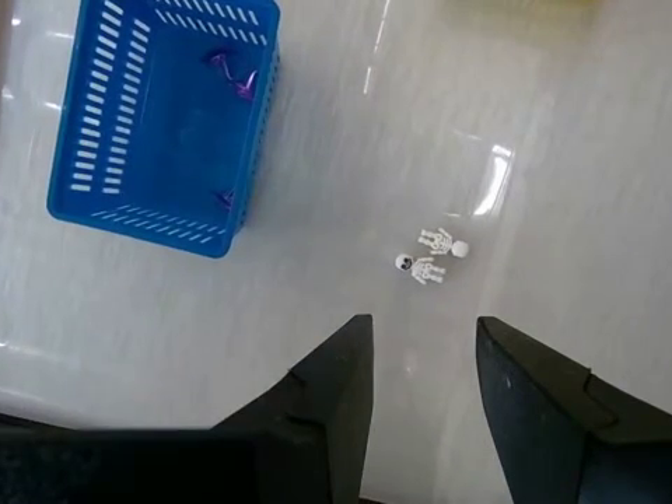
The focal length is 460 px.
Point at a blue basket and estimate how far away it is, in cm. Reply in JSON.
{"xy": [163, 126], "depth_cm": 31.5}
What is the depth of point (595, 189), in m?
0.313
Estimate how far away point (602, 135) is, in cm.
31.0
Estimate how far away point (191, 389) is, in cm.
33.8
